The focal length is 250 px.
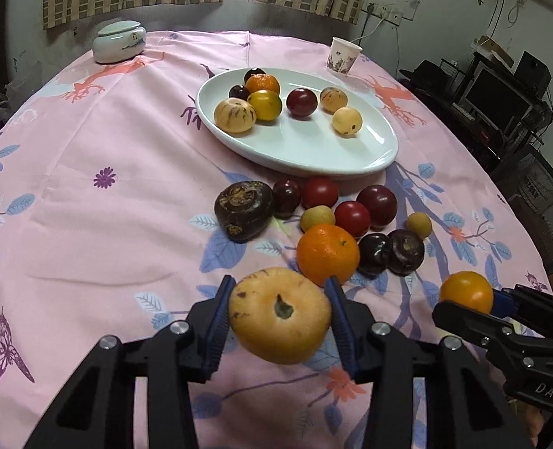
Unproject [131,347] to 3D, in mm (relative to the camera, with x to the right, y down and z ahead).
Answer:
(-53, 45, 72)

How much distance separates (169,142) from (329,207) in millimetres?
175

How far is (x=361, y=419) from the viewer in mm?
108

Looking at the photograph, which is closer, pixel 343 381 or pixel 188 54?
pixel 343 381

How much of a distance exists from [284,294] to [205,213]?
11.9cm

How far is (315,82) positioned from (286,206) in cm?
27.1

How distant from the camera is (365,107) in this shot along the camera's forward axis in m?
0.331

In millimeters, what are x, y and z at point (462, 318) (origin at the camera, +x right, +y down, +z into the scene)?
(104, 54, 105)

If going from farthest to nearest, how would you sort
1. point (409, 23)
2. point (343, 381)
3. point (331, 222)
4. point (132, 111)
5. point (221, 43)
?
point (409, 23), point (221, 43), point (132, 111), point (331, 222), point (343, 381)

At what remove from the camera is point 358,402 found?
121 mm

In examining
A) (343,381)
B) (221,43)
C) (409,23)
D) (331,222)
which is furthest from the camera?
(409,23)

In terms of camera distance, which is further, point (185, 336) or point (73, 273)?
point (73, 273)

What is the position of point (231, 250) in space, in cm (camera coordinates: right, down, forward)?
(-3.3, 1.9, 18.1)

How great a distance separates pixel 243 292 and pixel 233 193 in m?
0.100

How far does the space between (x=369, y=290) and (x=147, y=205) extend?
0.632ft

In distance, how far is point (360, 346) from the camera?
7.3 cm

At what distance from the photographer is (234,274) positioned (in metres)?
0.169

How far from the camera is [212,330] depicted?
0.082 m

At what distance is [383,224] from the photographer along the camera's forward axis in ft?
0.698

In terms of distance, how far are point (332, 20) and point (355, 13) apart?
0.461ft

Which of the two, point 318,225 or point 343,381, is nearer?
point 343,381

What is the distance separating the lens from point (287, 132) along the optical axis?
28.1 cm

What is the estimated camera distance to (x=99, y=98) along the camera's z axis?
0.275 metres
